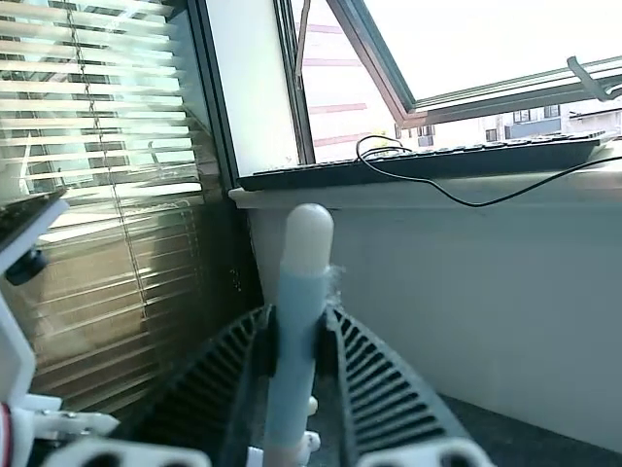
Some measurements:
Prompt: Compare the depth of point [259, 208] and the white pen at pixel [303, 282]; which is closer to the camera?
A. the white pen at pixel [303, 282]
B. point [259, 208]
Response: A. the white pen at pixel [303, 282]

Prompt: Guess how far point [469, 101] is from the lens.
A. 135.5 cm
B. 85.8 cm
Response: B. 85.8 cm

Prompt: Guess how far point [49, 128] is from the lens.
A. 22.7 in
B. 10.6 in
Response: A. 22.7 in

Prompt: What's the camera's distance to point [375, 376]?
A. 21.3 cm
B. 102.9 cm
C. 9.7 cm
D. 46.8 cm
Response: C. 9.7 cm

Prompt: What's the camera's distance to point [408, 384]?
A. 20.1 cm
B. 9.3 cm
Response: B. 9.3 cm

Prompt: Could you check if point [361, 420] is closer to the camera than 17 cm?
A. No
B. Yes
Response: B. Yes

